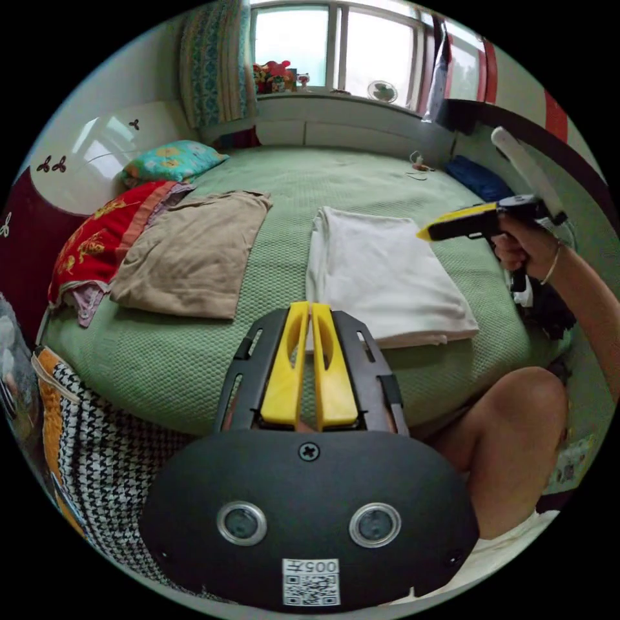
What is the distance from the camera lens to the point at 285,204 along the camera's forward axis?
46.6 cm

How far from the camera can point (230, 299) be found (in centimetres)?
30.1

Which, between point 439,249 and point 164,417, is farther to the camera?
point 439,249

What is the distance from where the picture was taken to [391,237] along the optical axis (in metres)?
0.388

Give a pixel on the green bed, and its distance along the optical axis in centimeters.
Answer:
(361,174), 71.9 centimeters

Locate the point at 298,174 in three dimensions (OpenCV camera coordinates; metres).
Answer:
(-0.063, -0.591, 0.630)

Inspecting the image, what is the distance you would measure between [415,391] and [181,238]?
21.57 inches

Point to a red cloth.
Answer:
(97, 239)

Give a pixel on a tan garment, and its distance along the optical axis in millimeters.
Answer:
[187,258], 305 millimeters

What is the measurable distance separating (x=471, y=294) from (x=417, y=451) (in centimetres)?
44.7

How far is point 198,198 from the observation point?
0.450 m

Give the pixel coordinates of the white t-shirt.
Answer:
[381,278]

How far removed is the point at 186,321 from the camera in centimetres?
28.4

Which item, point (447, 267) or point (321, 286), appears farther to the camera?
point (447, 267)

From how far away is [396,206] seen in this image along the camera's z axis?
0.501 meters

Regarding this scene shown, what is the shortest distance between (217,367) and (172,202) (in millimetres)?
739

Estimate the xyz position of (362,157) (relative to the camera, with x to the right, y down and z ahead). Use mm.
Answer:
(371, -1181, 1023)

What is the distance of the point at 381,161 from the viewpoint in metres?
1.006

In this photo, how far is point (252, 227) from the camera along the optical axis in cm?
37.9

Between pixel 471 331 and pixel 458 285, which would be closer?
pixel 471 331

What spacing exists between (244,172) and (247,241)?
27.64 inches

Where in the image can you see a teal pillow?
(171, 160)
